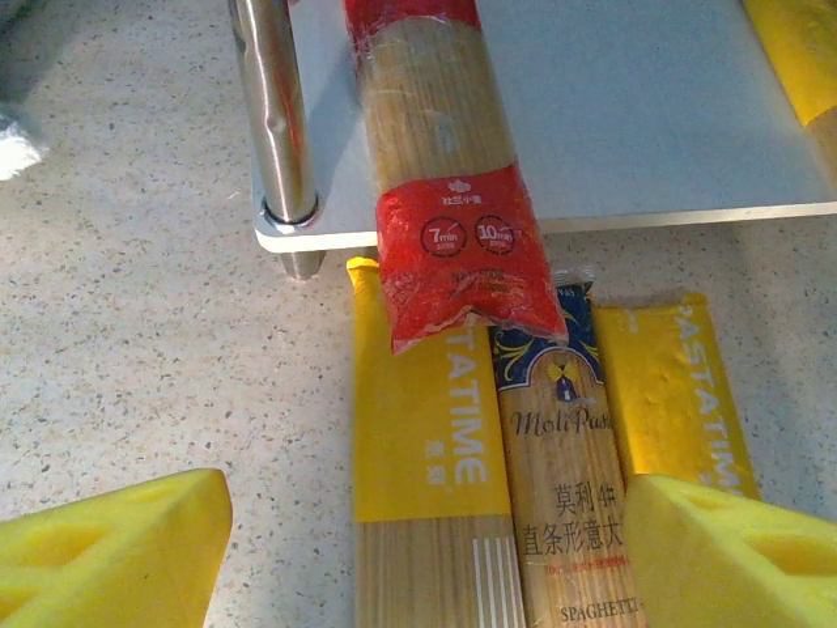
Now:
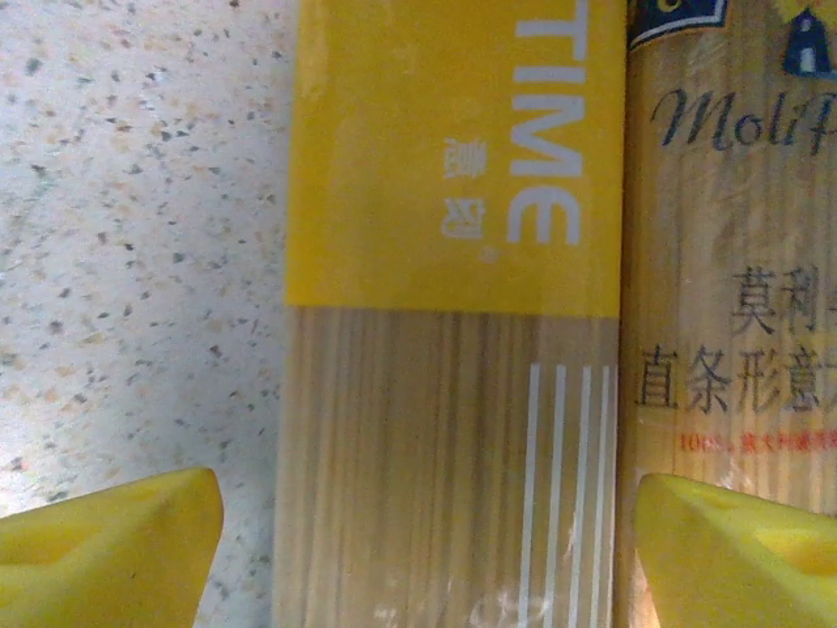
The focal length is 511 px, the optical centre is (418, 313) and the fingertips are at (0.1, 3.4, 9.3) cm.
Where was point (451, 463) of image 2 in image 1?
[443, 594]
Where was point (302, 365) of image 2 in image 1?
[367, 552]
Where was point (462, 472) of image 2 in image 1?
[448, 599]
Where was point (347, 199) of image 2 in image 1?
[383, 470]
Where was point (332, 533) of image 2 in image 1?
out of view
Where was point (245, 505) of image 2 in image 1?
out of view
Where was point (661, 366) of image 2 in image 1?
[531, 534]
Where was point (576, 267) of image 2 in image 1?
[486, 492]
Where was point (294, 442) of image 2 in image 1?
[365, 594]
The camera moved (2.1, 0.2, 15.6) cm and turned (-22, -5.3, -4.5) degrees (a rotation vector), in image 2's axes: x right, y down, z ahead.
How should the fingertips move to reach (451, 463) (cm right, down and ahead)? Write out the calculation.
Match in image 1: (443, 594)
Lens distortion: small
With the camera's turn undone = (443, 594) rotated by (22, 5.3, 4.5) degrees = (473, 378)
Disparity in y = 378 - 463 = -85 px
Pixels from centre = 378 - 313 = 65 px
Depth = (focal length · move down - pixels from centre · move ahead) / disparity = (511 · 0.2 - 65 · 15.6) / (-85) = (102.2 - 1014) / (-85) = -911.8 / (-85) = 10.7 cm
Right of the camera = (x - centre x) · depth / focal length = (451 - 418) · 10.7 / 511 = 0.7 cm
Down from the camera = (y - centre y) · depth / focal length = (463 - 313) · 10.7 / 511 = 3.1 cm
Offset = (right, down, depth) - fingertips = (0.7, 3.1, 10.7) - (0.1, 3.4, 9.3) = (0.6, -0.3, 1.4) cm
Is that point where the fingertips would close? maybe
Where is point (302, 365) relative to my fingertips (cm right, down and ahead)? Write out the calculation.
Match in image 1: (367, 552)
Lens distortion: small
With the camera's turn undone = (367, 552) rotated by (22, 5.3, 4.5) degrees = (408, 337)
Disparity in x = 408 - 302 = 106 px
Pixels from centre = 408 - 418 = -10 px
Depth = (focal length · move right - pixels from centre · move ahead) / disparity = (511 · 2.1 - (-10) · 15.6) / 106 = (1073.1 - (-156)) / 106 = 1229.1 / 106 = 11.6 cm
Right of the camera = (x - centre x) · depth / focal length = (302 - 418) · 11.6 / 511 = -2.6 cm
Down from the camera = (y - centre y) · depth / focal length = (365 - 313) · 11.6 / 511 = 1.2 cm
Offset = (right, down, depth) - fingertips = (-2.6, 1.2, 11.6) - (0.1, 3.4, 9.3) = (-2.7, -2.2, 2.3) cm
Is that point where the fingertips would close? no
